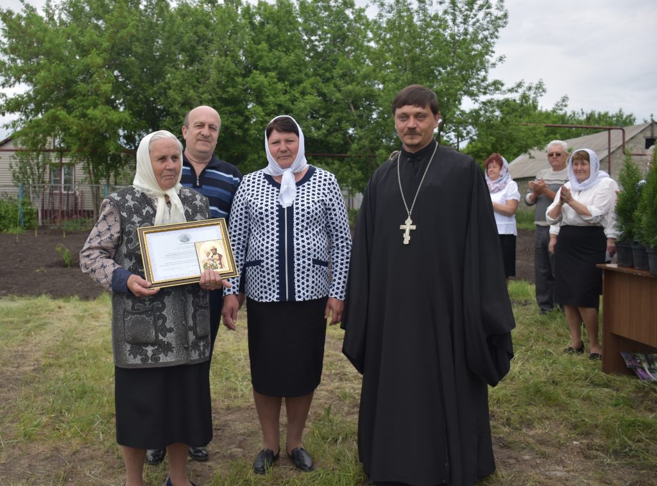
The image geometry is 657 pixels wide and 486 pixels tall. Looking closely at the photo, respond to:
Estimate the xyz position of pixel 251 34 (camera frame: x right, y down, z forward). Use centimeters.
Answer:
(-295, -797, 2244)

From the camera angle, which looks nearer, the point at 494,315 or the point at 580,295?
the point at 494,315

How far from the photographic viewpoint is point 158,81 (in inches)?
841

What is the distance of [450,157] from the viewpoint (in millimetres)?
3123

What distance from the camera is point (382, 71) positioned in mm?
18281

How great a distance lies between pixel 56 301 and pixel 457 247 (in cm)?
678

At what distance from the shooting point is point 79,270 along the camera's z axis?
1066 cm

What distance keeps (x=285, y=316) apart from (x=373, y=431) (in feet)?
2.55

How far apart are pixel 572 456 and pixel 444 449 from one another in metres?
1.14

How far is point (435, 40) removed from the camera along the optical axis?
17516 millimetres

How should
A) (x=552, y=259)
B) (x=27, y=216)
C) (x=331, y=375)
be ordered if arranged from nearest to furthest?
(x=331, y=375) < (x=552, y=259) < (x=27, y=216)

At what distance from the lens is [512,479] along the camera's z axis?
329 cm

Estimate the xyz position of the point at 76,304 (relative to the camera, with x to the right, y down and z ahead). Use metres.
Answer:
(-3.43, 0.83, 8.00)

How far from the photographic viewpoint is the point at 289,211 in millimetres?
3273

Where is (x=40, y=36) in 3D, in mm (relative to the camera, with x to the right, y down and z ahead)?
(-9187, -6591, 18734)

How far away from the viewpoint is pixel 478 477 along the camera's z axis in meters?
3.21

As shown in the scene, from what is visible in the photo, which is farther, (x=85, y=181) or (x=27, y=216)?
(x=85, y=181)

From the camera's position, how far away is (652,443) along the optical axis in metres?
3.70

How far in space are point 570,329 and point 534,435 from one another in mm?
2249

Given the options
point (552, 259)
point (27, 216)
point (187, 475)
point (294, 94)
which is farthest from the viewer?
point (294, 94)

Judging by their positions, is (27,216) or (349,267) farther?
(27,216)

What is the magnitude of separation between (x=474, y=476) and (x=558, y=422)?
4.53 ft

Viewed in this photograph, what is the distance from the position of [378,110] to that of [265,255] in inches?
688
